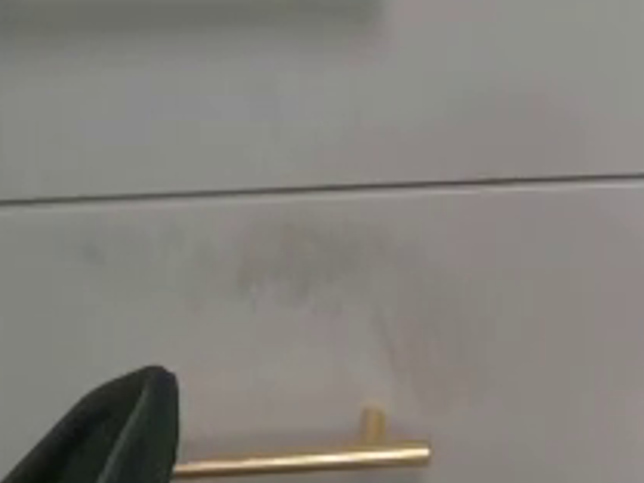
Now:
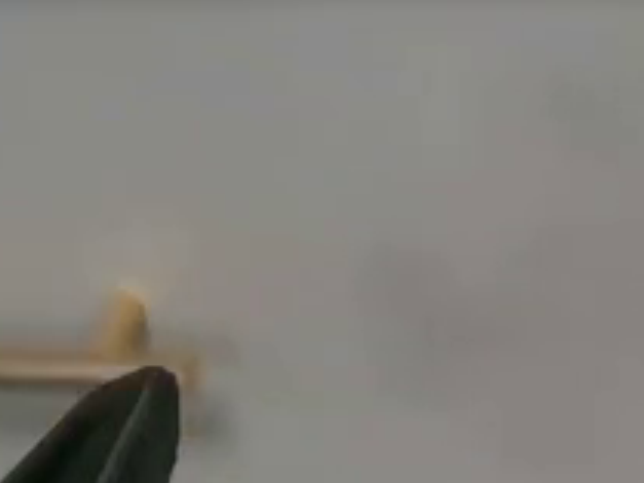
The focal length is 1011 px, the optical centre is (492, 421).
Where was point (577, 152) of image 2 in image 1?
out of view
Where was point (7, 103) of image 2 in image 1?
out of view
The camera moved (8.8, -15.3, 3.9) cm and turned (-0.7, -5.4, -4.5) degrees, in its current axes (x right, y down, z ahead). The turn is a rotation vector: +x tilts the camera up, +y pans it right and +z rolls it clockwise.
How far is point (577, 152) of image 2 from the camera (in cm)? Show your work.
Same point in image 1: out of view, so can't triangulate
Depth by eye ≈ 23.9 cm
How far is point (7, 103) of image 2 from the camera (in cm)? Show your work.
Same point in image 1: out of view, so can't triangulate
Depth by eye ≈ 23.2 cm
